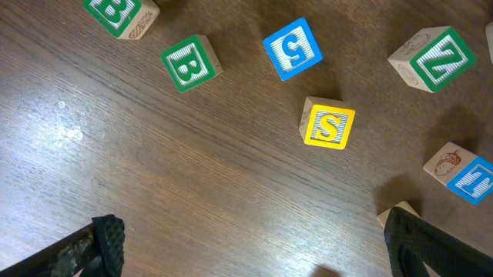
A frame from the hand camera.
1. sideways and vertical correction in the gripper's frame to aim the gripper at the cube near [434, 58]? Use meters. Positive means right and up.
(0.119, 0.049)
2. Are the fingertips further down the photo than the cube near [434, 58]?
yes
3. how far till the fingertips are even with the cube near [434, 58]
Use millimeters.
92
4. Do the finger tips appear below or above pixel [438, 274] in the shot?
above
